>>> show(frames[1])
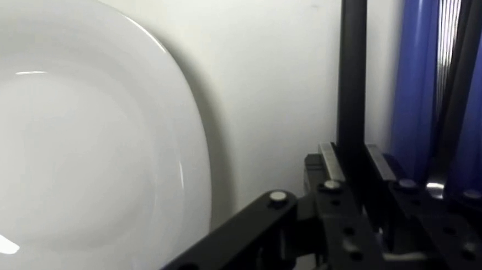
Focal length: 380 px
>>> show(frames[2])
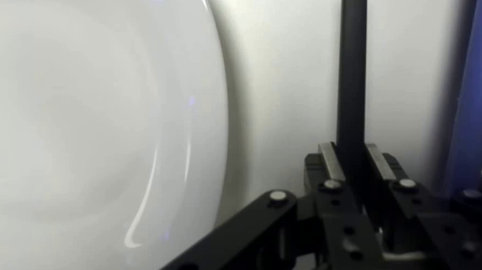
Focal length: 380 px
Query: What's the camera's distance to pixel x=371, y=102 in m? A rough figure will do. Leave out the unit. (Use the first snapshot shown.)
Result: 0.23
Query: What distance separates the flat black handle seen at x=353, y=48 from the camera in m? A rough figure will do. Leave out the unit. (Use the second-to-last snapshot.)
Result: 0.16
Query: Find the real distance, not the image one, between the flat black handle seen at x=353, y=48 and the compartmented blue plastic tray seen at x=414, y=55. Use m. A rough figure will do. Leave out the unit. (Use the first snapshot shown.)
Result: 0.04
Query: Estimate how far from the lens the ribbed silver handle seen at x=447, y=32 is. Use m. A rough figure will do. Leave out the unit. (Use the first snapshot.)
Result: 0.20
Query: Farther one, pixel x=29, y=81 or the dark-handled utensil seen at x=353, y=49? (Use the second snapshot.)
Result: pixel x=29, y=81
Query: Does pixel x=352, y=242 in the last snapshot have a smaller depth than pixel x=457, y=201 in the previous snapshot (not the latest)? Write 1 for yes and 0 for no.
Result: 1
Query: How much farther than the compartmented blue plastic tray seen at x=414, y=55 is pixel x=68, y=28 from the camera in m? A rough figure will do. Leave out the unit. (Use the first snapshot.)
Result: 0.03
